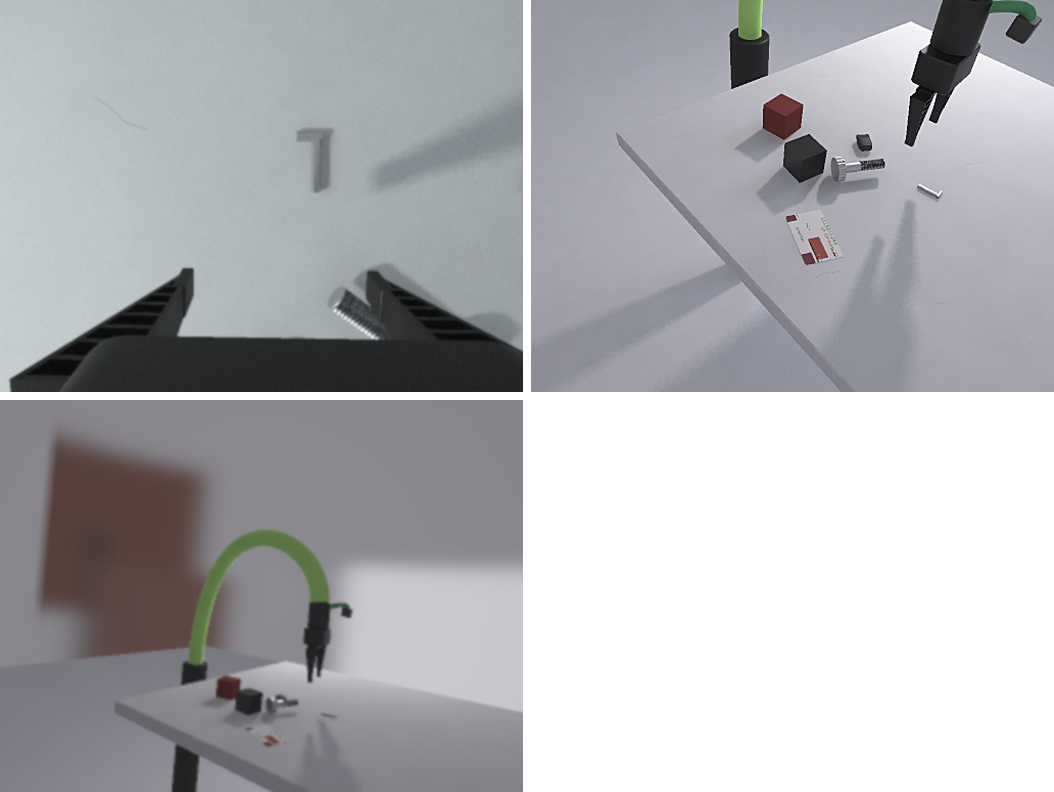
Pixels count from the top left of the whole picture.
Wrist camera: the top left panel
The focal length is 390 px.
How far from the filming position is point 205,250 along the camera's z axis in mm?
249

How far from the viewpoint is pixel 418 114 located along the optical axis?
0.24 meters

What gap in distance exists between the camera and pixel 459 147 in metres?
0.24

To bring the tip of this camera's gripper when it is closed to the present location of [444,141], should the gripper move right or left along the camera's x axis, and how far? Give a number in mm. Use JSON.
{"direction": "right", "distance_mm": 103}

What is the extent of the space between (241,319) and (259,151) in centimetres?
10.9

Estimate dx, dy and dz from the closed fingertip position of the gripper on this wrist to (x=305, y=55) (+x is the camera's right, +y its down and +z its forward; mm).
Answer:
(18, -122, 58)

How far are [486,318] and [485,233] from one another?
57 mm

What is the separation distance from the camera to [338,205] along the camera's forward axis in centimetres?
24.6

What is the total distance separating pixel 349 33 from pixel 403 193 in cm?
10.1

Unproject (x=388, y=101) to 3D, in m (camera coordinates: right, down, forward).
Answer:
(0.076, -0.057, 0.236)

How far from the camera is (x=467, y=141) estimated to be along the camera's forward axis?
24.1cm

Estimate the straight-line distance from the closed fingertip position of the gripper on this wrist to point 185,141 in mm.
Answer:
111

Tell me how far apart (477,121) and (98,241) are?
245 millimetres

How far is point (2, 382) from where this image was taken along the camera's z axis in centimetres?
26.1

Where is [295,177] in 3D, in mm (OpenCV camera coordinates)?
(20, -11, 243)

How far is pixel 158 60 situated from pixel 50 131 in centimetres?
7.9

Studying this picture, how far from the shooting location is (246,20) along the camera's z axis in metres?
0.23

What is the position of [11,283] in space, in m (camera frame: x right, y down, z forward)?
(-0.161, 0.056, 0.251)

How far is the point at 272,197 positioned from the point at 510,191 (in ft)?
0.48

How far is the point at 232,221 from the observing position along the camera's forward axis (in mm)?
246

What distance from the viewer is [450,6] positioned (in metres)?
0.23
